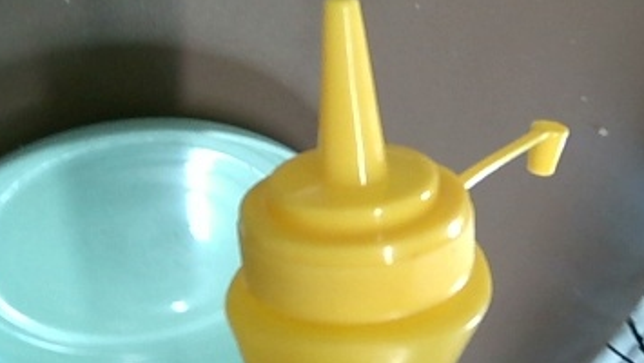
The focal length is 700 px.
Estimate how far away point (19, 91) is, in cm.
26.4
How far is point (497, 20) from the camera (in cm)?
32.7
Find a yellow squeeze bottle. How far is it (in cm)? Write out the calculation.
Pixel: (360, 291)
Edge pixels: (242, 266), (458, 355)
Size in the image = √((458 - 242)² + (355 - 266)²) = 234 px
Real size ≈ 3.3 cm
Depth = focal length × real size / size in the image = 700 × 3.3 / 234 = 9.9 cm
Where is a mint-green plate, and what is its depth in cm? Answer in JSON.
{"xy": [66, 280], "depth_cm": 33.4}
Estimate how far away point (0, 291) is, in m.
0.322
